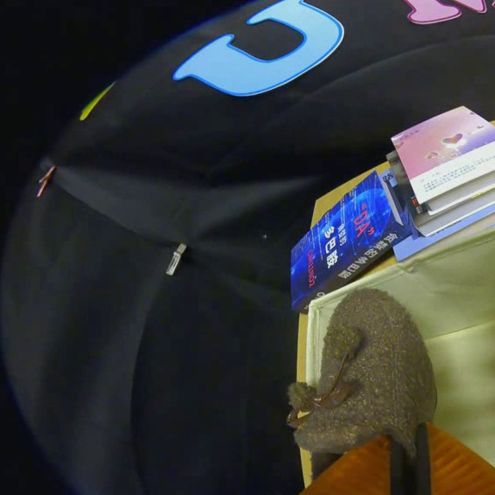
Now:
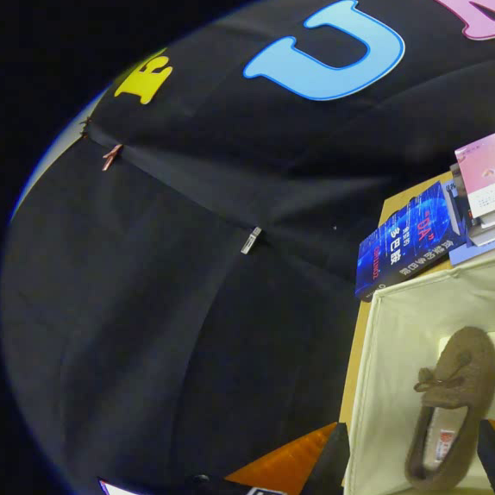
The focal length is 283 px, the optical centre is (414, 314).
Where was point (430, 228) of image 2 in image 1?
[369, 221]
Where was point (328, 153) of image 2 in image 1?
[254, 154]
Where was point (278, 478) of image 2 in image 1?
on the gripper
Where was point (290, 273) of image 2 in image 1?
[221, 291]
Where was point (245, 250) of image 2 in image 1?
[170, 271]
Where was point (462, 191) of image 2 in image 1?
[403, 179]
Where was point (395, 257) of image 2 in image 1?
[332, 259]
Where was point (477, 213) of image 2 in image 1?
[422, 199]
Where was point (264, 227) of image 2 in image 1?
[189, 243]
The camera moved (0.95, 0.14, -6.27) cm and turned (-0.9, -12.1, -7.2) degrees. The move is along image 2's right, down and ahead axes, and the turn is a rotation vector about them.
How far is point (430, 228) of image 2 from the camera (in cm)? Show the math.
In image 1: (369, 221)
Lens distortion: too large to triangulate
Depth: about 47.4 cm
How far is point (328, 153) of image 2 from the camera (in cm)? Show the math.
In image 1: (254, 154)
Lens distortion: too large to triangulate
Depth: about 63.5 cm
